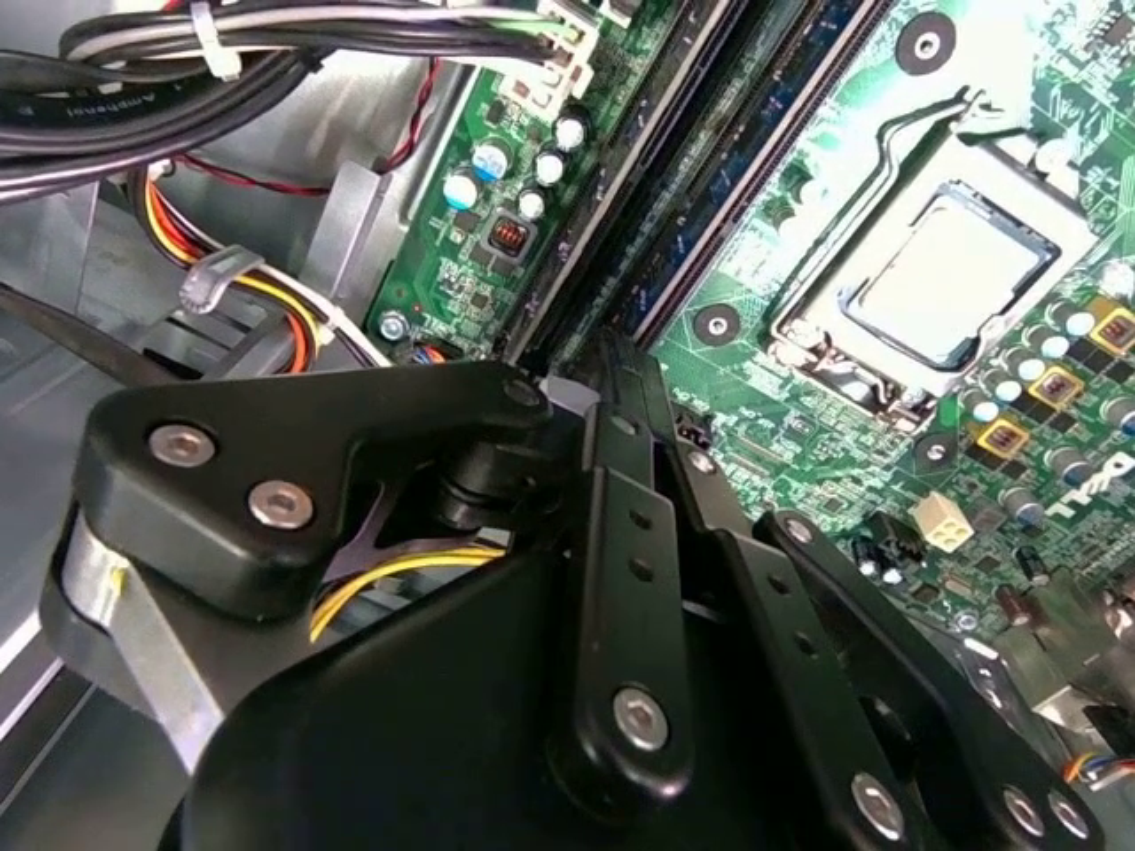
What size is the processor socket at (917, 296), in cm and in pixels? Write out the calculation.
Real size: about 7.3 cm
Opposite edges: (851, 403), (1020, 135)
Size in the image = sqrt((1020 - 851)^2 + (403 - 135)^2) = 317 px
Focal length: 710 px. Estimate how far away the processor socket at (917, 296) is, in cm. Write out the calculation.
Distance = focal length * real size / size in the image = 710 * 7.3 / 317 = 16.4 cm
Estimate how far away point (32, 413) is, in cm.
12.1
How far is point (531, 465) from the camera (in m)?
0.114
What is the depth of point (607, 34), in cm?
14.7
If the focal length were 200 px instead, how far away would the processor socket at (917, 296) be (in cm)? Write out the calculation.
Distance = focal length * real size / size in the image = 200 * 7.3 / 317 = 4.6 cm
